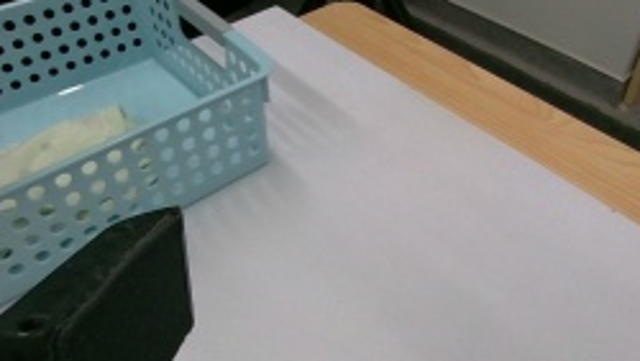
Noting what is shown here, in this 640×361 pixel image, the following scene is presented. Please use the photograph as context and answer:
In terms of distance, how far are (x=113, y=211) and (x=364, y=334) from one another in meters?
0.172

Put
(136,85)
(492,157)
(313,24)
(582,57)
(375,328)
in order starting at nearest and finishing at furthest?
(375,328)
(492,157)
(136,85)
(313,24)
(582,57)

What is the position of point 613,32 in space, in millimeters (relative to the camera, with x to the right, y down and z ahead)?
(732, -372, 1327)

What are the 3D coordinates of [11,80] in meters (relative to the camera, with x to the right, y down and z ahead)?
(-0.246, -0.080, 0.474)

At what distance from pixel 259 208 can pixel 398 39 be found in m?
0.283

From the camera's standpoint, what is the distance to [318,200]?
39.6 centimetres

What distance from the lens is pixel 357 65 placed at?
515mm

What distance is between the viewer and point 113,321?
0.074 m

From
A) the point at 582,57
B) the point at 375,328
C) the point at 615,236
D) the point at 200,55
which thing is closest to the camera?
the point at 375,328

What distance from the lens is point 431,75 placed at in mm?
532

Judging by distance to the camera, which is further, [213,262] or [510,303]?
[213,262]

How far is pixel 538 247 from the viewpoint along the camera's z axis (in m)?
0.350

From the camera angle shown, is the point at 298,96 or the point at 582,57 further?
the point at 582,57

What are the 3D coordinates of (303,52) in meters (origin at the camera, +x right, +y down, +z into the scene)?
(-0.014, -0.122, 0.537)

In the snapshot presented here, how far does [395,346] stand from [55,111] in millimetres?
349

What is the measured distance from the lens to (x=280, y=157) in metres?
0.431

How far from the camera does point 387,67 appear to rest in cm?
54.7

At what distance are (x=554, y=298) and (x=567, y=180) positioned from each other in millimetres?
107

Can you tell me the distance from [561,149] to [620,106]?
113.5cm

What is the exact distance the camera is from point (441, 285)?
33.6cm

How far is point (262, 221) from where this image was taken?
38.5cm

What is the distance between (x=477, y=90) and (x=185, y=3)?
0.263 metres

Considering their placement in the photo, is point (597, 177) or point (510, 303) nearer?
point (510, 303)
